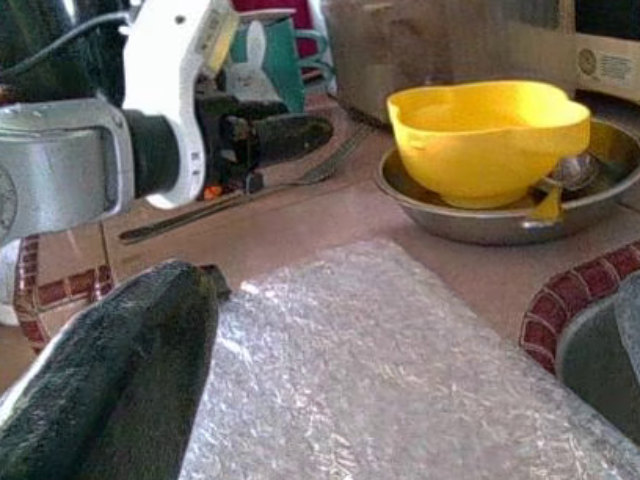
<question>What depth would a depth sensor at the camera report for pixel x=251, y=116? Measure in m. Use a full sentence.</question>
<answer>The photo places pixel x=251, y=116 at a depth of 0.39 m.</answer>
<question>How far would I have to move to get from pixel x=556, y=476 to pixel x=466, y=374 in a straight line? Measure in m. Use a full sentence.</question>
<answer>The distance separating pixel x=556, y=476 and pixel x=466, y=374 is roughly 0.06 m.</answer>
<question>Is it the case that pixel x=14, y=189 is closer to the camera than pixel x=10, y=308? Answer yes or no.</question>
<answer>yes</answer>
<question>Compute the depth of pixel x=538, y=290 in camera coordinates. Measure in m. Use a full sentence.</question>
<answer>Seen from the camera, pixel x=538, y=290 lies at a depth of 0.30 m.</answer>
